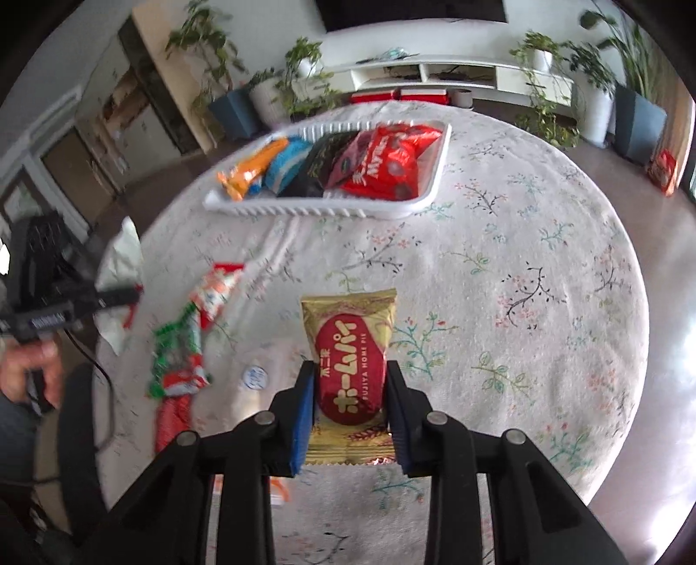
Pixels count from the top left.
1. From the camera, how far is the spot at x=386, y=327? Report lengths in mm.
118
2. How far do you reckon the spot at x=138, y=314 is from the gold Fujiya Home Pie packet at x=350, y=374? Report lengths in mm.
297
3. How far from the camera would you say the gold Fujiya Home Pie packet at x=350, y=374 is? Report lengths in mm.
106
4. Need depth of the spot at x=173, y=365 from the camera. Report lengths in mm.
177
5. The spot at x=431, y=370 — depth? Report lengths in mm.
144
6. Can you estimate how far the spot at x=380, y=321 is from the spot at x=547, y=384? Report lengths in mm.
107
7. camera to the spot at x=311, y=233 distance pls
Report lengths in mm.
237
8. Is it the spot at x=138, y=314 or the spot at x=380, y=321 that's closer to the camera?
spot at x=380, y=321
